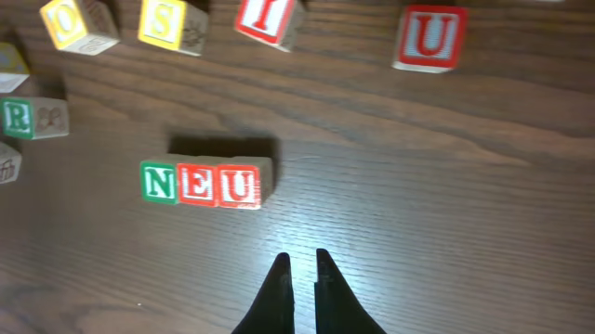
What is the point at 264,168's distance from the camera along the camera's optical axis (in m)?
0.209

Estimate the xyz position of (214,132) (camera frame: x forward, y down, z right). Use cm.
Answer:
(23.0, -2.6, -6.1)

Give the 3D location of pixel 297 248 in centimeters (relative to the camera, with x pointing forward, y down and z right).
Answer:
(23.5, 6.4, 0.3)

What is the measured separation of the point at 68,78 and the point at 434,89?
286mm

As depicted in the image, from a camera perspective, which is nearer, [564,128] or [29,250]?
[564,128]

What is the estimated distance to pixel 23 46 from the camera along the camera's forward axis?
0.834 feet

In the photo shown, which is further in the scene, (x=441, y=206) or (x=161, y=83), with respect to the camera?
(x=161, y=83)

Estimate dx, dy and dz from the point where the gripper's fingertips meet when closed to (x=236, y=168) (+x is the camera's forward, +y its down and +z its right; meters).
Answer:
(0.105, -0.033, -0.038)

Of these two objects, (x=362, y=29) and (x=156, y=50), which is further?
(x=156, y=50)

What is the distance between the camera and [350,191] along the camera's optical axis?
216 millimetres

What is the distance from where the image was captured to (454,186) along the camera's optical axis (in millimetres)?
199

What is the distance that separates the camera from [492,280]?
0.205 m

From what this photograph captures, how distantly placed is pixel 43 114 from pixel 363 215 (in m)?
0.261

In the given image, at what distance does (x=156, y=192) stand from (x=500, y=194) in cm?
23.4

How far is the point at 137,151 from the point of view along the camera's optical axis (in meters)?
0.250

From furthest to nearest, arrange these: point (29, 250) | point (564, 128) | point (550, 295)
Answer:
point (29, 250), point (550, 295), point (564, 128)

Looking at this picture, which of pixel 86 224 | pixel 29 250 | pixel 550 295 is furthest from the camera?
pixel 29 250

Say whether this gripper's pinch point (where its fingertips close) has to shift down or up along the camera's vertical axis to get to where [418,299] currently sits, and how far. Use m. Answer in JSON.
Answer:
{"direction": "down", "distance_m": 0.064}

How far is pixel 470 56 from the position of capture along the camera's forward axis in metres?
0.181

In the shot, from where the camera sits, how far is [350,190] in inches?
8.49

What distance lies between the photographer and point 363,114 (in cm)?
20.2

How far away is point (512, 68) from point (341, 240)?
156 mm

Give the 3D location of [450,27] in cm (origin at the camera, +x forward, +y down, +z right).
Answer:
(15.5, -7.2, 8.1)

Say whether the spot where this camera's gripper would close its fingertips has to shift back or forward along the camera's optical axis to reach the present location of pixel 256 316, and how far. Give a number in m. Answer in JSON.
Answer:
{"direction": "back", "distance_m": 0.035}

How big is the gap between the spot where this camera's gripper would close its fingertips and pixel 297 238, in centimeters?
14.0

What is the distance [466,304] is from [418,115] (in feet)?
0.459

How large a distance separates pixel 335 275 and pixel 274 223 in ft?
0.534
